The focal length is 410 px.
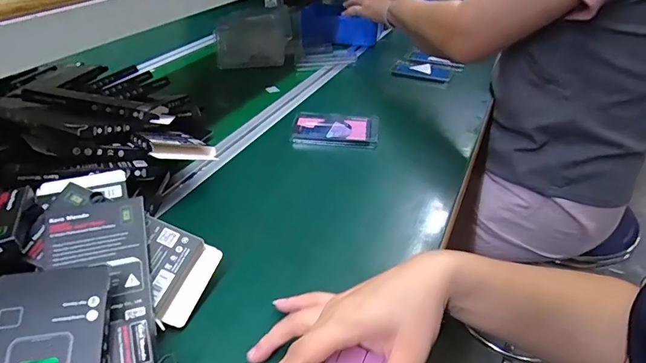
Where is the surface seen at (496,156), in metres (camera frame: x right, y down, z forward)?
(0.301, -0.042, 0.719)

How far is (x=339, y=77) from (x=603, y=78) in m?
0.443

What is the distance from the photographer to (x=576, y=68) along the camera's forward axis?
23.58 inches

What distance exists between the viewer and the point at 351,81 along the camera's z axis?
0.828m

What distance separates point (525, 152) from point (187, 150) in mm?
519

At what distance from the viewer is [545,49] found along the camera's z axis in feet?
1.971

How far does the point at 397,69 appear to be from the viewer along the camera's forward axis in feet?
2.629

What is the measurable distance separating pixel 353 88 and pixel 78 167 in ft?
1.767

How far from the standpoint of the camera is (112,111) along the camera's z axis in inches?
18.83

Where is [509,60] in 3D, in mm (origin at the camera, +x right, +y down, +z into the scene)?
(293, -190, 651)

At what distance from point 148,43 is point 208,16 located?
148 mm

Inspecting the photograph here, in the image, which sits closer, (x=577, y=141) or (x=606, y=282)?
(x=606, y=282)

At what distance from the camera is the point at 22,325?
283mm

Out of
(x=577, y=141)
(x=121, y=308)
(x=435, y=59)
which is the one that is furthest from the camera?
(x=435, y=59)

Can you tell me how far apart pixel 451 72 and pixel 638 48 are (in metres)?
0.280

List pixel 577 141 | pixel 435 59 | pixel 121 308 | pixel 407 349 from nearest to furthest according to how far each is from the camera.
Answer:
pixel 407 349, pixel 121 308, pixel 577 141, pixel 435 59

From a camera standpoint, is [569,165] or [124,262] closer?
[124,262]

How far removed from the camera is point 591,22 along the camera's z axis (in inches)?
21.79

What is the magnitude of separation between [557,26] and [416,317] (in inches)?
19.38

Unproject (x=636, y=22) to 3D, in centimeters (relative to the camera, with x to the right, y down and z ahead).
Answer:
(40.7, -20.6, 53.8)

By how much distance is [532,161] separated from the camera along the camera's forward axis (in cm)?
66.1

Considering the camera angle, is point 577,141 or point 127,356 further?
point 577,141

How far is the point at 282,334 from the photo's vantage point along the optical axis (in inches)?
12.69
